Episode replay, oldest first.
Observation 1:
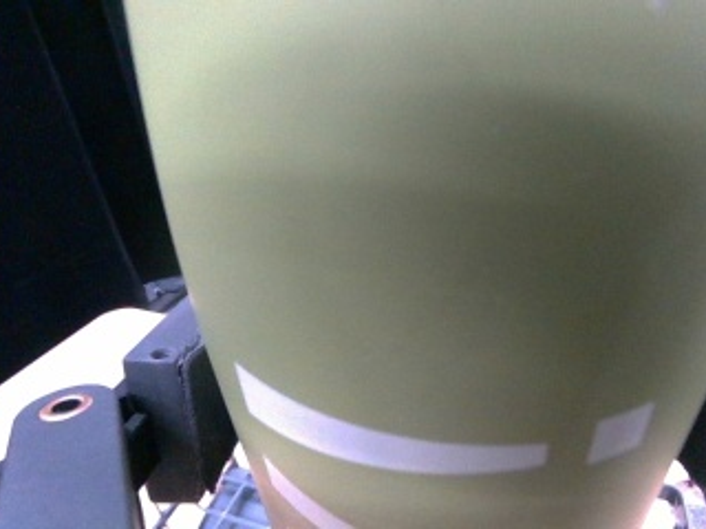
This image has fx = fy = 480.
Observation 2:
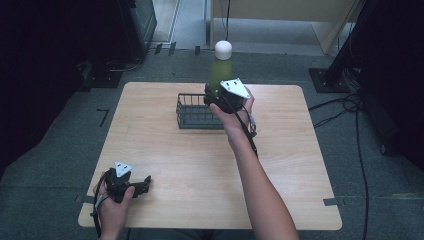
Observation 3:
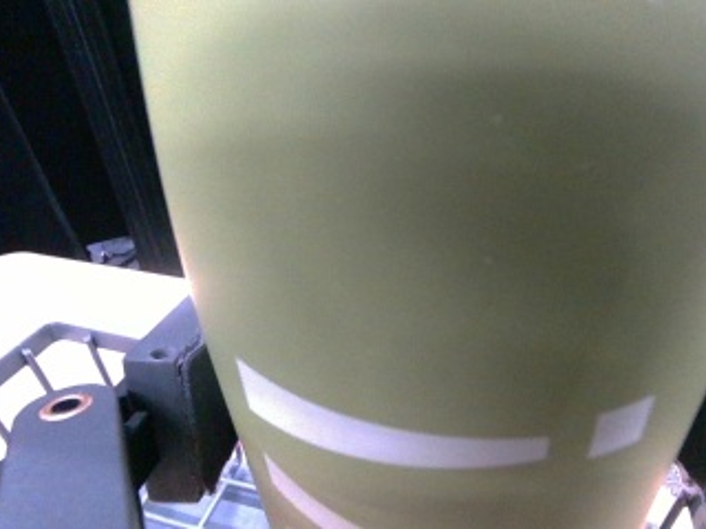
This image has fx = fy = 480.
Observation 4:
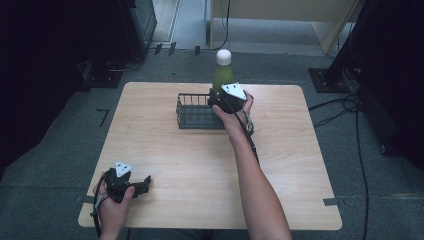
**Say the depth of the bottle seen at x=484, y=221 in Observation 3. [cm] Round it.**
Somewhere near 4 centimeters.

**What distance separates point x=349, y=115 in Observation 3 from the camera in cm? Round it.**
4 centimeters, roughly.

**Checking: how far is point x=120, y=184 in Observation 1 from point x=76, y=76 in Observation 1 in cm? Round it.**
roughly 29 centimeters

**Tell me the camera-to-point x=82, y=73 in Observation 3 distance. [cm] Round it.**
Roughly 130 centimeters.

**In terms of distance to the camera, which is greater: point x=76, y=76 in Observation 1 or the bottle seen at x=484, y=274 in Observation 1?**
Point x=76, y=76 in Observation 1 is deeper.

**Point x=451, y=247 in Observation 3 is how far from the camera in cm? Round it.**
About 4 centimeters from the camera.

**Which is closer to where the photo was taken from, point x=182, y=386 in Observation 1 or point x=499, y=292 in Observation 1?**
The nearer one is point x=499, y=292 in Observation 1.

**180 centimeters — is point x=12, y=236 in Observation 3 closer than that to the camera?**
Yes.

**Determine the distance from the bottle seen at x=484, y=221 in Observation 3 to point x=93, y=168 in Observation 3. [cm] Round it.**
Somewhere around 160 centimeters.

